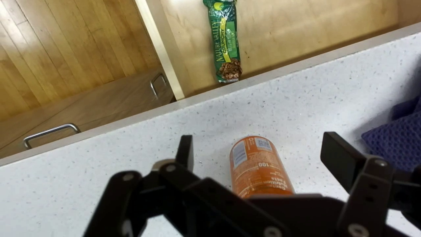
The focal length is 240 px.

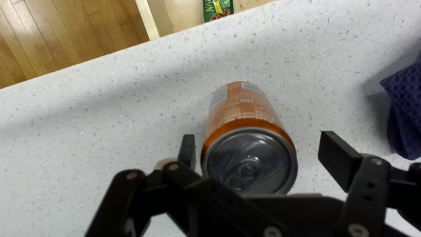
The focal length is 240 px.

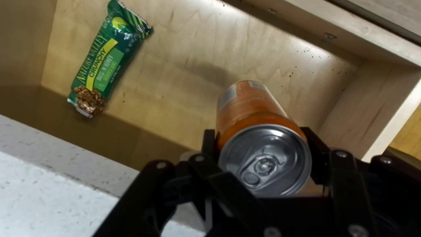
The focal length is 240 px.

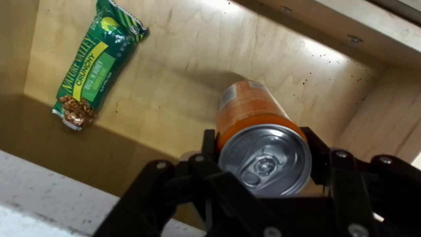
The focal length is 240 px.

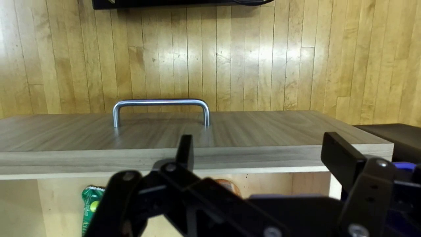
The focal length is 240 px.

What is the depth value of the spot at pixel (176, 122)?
28.8 cm
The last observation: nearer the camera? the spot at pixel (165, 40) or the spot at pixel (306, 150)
the spot at pixel (306, 150)
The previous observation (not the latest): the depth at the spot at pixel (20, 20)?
23.2 cm
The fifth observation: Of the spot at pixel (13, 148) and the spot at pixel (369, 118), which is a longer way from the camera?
the spot at pixel (369, 118)
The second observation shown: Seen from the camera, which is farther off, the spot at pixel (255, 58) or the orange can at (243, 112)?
the spot at pixel (255, 58)
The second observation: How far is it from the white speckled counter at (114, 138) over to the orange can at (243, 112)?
15.2 cm
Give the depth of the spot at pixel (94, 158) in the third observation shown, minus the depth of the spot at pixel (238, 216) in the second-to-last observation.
9.5 cm
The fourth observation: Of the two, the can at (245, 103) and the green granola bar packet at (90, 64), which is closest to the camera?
the can
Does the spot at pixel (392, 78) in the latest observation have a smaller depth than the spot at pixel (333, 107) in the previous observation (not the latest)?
no
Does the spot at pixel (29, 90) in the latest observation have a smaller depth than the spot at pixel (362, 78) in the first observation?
no
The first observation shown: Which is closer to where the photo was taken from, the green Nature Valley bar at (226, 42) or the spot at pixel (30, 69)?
the green Nature Valley bar at (226, 42)
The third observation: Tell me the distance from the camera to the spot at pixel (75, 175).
16.0 cm
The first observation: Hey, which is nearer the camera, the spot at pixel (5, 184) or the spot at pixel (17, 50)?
the spot at pixel (5, 184)
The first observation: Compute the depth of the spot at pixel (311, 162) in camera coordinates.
30.0 cm
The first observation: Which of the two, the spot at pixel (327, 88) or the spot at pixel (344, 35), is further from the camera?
the spot at pixel (344, 35)
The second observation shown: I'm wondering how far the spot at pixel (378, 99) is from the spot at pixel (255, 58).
12.7 cm
